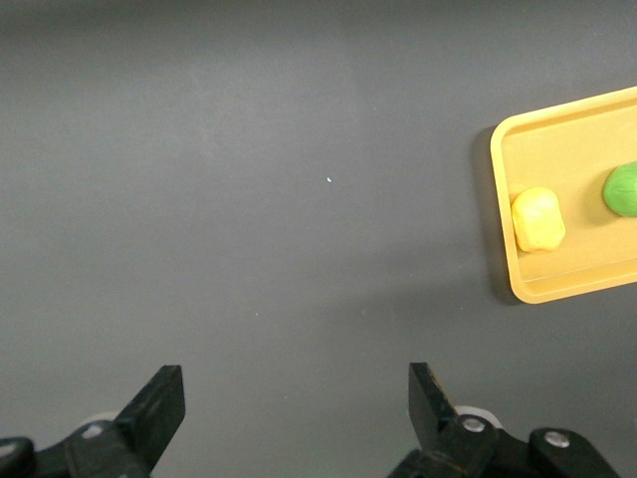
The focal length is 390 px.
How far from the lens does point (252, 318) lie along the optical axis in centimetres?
57.2

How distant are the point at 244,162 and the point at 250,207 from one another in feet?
0.205

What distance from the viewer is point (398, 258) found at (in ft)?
1.829

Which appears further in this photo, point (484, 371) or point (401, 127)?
point (484, 371)

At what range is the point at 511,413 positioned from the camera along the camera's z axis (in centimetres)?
59.9

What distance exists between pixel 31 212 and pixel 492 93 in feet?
2.182

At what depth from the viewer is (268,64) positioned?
0.512 meters

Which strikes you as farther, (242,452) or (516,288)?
(242,452)

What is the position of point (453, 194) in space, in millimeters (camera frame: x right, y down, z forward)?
(185, -68, 542)

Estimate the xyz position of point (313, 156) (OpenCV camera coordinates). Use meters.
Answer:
(-0.012, -0.119, 0.533)

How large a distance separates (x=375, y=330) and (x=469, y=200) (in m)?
0.231

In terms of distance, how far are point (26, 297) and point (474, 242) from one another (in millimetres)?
663

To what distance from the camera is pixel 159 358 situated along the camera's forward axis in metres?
0.583

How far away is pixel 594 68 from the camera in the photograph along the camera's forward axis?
20.19 inches

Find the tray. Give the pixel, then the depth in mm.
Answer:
(557, 149), 530 mm

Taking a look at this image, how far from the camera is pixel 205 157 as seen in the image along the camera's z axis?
533mm

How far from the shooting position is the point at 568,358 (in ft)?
1.914
